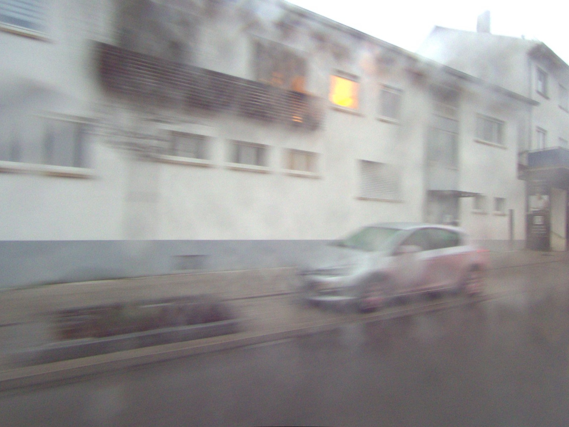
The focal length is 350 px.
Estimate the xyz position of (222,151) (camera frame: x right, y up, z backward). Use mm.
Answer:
(-1683, 1636, -9594)

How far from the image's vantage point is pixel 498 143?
16327mm

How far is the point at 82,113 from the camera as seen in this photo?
7.99m

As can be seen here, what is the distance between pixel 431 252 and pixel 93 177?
7437mm

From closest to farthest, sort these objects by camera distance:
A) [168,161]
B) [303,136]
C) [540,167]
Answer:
1. [168,161]
2. [303,136]
3. [540,167]

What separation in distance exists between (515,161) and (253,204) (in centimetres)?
1508

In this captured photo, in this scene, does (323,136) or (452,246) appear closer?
(452,246)

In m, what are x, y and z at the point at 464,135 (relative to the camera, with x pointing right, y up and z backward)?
(7.86, 3.25, -15.10)

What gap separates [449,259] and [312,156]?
224 inches

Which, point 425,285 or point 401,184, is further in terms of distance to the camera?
point 401,184

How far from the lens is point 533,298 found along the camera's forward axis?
55.2 ft

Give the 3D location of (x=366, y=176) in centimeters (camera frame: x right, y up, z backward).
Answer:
(291, 126, -1234)

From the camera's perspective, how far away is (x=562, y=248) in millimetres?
17675

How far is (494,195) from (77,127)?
16.9m

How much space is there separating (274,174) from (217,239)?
8.18 feet

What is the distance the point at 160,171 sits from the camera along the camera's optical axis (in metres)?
8.79

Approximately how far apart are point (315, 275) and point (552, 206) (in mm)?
18175

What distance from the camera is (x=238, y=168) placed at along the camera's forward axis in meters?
9.80

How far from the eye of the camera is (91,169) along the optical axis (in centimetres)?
808

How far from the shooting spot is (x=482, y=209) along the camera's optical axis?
15.7 meters

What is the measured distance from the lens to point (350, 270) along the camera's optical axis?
5.81m

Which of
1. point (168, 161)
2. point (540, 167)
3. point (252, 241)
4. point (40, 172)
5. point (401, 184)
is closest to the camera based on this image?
point (40, 172)
